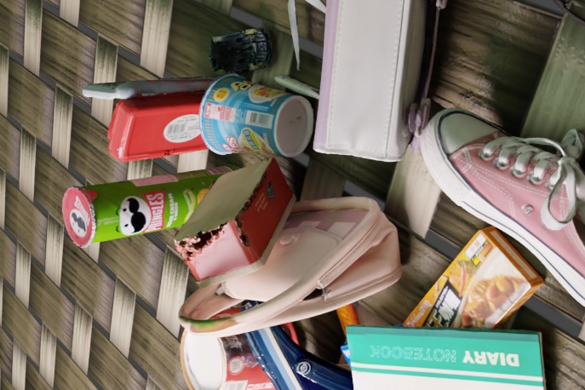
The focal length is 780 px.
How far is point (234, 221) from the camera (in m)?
0.819
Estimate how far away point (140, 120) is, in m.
0.904
